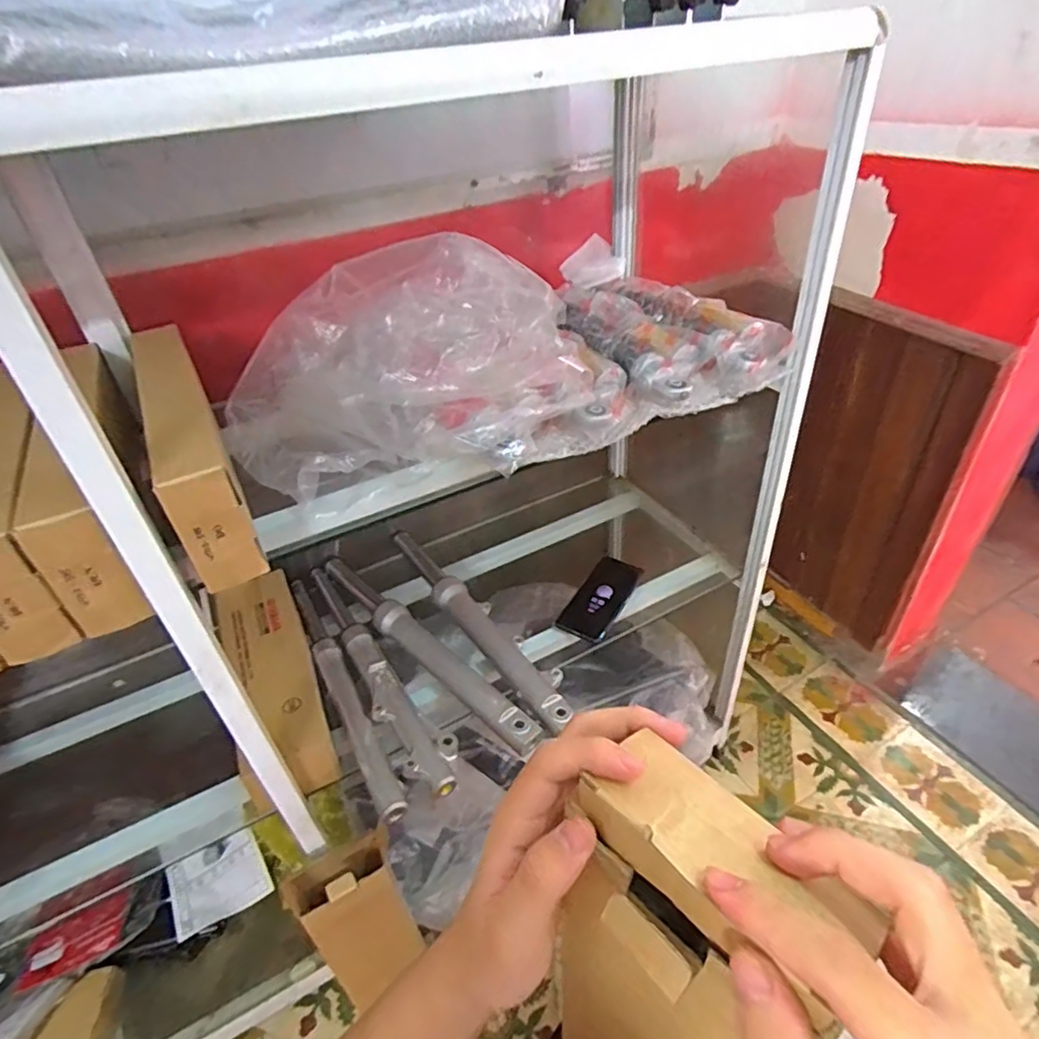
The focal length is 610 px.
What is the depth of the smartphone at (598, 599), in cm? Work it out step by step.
Opposite edges: (628, 563), (573, 635)
Actual size across the line of sight ≈ 14.1 cm
Size in the image = √((628 - 573)² + (635 - 563)²) = 91 px
Distance from the camera = focal length · actual size / size in the image = 610 · 14.1 / 91 = 94.5 cm
